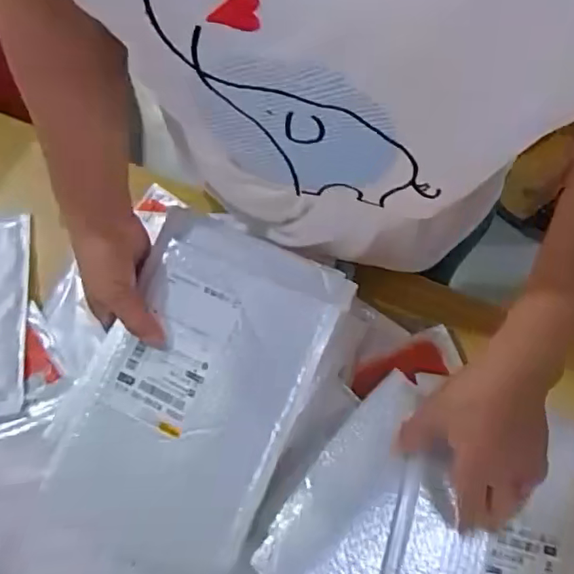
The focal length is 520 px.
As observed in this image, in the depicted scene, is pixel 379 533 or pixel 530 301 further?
pixel 379 533

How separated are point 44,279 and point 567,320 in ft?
1.75

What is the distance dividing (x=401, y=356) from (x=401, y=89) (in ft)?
1.18

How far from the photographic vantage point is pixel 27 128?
687 millimetres

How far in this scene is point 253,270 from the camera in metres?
0.47

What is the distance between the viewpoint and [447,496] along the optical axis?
0.43 m

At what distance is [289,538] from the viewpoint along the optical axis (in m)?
0.43

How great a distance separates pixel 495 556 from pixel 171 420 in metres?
0.30

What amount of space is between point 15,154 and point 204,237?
1.133 ft

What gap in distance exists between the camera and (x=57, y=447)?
46.2 cm

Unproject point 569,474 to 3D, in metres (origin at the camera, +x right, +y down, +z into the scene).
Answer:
(0.258, 0.171, 0.465)

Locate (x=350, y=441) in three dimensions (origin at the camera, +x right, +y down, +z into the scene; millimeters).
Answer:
(57, 137, 464)

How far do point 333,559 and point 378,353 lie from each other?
19.4cm

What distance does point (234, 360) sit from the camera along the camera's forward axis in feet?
1.50

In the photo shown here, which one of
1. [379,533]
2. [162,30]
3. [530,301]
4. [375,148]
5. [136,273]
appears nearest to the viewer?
[162,30]

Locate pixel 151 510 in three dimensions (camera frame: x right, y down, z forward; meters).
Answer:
(-0.113, 0.187, 0.455)

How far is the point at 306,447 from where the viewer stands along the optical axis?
1.541ft

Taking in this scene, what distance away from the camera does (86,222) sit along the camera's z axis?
43.9 centimetres

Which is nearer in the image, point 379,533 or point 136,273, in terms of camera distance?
point 379,533

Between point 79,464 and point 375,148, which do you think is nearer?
point 375,148

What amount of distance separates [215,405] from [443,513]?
0.21 metres

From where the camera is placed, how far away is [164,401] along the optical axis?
45.9cm

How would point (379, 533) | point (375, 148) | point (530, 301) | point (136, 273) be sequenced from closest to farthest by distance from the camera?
point (375, 148), point (530, 301), point (379, 533), point (136, 273)
